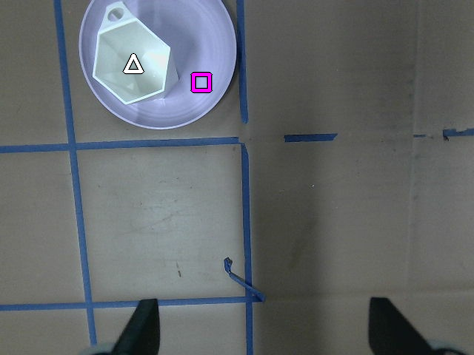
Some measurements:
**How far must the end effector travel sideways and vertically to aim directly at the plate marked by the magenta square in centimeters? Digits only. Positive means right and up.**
(-6.3, +15.4)

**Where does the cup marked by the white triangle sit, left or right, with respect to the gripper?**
left

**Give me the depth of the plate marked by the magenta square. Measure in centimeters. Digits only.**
45.8

